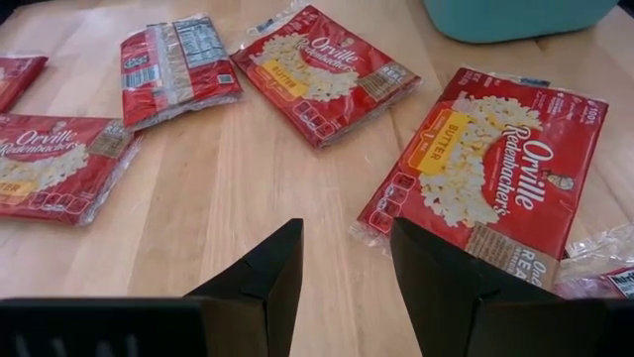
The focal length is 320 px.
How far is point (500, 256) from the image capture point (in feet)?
0.551

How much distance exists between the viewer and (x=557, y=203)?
18.0 centimetres

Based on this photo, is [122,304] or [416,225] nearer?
[122,304]

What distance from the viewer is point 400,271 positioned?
3.87 inches

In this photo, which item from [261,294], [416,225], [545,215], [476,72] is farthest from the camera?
[476,72]

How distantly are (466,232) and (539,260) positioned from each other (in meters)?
0.037

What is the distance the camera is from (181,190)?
237 mm

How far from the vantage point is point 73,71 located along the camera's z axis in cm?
34.8

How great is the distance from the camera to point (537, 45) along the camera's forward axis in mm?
278

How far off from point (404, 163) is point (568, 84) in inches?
6.19

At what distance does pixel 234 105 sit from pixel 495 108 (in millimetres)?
209

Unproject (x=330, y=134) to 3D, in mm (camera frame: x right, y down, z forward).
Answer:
(8, -35, 236)

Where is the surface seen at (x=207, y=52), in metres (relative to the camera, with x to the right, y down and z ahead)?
(-0.111, -0.128, 0.317)

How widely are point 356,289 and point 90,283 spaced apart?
0.169 metres

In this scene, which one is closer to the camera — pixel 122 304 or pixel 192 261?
pixel 122 304

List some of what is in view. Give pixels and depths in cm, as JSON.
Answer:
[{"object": "popcorn bag", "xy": [490, 169], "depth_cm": 19.9}]

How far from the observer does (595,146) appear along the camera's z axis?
0.654 ft

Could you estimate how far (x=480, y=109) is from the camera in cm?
22.8
